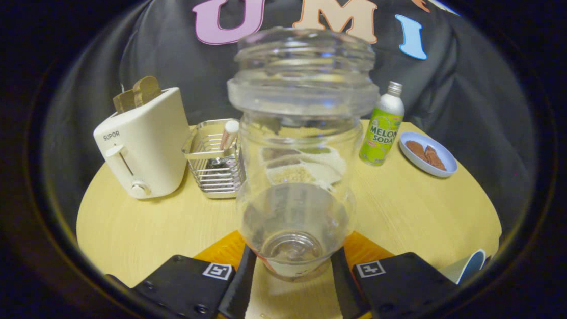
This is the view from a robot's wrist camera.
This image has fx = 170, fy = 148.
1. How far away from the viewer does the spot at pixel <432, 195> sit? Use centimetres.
23.9
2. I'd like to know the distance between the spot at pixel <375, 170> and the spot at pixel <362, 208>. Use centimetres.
12.6
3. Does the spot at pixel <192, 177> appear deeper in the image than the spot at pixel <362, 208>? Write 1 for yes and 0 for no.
1
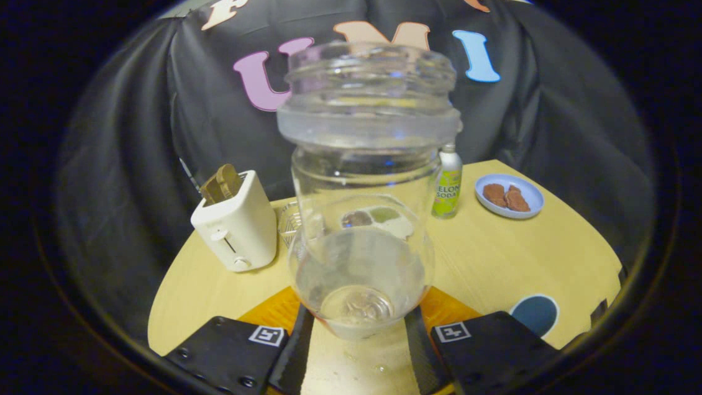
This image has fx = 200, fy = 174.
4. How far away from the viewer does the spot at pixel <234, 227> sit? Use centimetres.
29.6
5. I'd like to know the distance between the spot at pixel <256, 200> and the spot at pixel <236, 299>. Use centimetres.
23.4
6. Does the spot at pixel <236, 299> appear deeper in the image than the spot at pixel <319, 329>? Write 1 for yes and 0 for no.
1
